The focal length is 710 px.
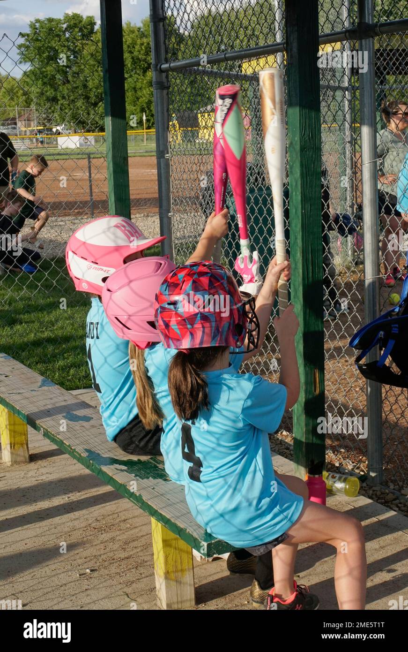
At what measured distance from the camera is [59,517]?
350 centimetres

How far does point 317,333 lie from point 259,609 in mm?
1151

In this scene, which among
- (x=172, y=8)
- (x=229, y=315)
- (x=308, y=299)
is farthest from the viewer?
(x=172, y=8)

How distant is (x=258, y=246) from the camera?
630 cm

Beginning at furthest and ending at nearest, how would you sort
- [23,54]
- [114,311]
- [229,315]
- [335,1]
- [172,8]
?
[335,1] → [23,54] → [172,8] → [114,311] → [229,315]

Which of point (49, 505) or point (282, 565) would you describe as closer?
point (282, 565)

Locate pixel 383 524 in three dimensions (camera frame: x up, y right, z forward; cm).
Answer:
(-91, 82, 324)

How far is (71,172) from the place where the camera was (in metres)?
22.5

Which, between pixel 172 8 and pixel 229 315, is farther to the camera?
pixel 172 8

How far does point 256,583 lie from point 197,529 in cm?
52

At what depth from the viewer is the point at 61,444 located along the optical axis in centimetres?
319

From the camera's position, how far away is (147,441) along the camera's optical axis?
2.97 meters

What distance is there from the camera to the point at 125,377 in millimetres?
2959

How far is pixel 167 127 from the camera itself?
4484mm

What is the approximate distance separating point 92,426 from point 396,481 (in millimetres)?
1768

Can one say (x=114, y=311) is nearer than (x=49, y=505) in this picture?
Yes

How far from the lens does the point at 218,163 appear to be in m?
2.92

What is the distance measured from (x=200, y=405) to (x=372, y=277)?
4.92ft

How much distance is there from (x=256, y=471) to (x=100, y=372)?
98 centimetres

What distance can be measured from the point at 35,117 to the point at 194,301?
601 centimetres

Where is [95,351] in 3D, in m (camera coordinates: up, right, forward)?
(-0.11, -0.46, 2.98)

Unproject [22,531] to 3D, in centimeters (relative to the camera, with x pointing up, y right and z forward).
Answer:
(-99, -87, 339)

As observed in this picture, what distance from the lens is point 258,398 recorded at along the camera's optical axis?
7.16 ft
